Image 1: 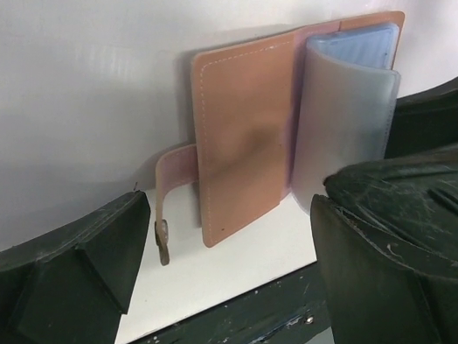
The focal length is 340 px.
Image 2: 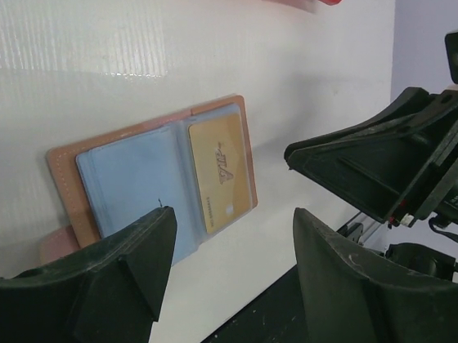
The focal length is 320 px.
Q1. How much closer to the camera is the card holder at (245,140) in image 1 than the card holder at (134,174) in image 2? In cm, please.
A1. 3.0 centimeters

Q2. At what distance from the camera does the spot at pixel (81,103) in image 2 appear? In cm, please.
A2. approx. 17.5 centimeters

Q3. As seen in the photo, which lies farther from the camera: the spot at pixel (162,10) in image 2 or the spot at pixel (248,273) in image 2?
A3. the spot at pixel (248,273) in image 2

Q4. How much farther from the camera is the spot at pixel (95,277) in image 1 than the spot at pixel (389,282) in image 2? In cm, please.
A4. 3.5 centimeters

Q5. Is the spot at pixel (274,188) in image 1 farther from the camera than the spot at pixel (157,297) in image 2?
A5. yes

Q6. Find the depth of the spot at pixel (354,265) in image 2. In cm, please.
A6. approx. 7.7 centimeters

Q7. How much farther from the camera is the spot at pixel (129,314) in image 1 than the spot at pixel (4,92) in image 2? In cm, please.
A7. 4.5 centimeters

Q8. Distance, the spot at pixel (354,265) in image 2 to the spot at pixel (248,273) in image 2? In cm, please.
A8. approx. 24.8 centimeters

